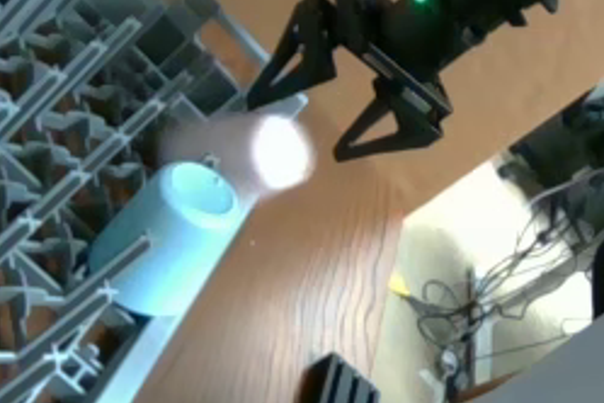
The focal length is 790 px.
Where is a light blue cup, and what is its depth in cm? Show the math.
Pixel: (185, 212)
Edges: (115, 302), (222, 180)
Span in pixels = √((222 − 115)² + (302 − 180)²) = 162 px
True span ≈ 10.3 cm
Distance from the camera = focal length × true span / span in pixels = 790 × 10.3 / 162 = 50.2 cm
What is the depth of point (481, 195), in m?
3.543
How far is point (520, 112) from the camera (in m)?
0.954
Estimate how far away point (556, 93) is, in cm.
93.8
